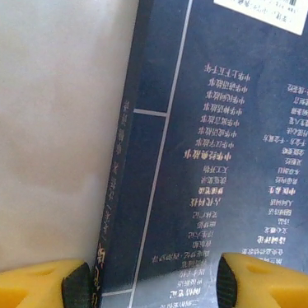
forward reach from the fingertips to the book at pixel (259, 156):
15 millimeters.
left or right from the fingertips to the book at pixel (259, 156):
Right.
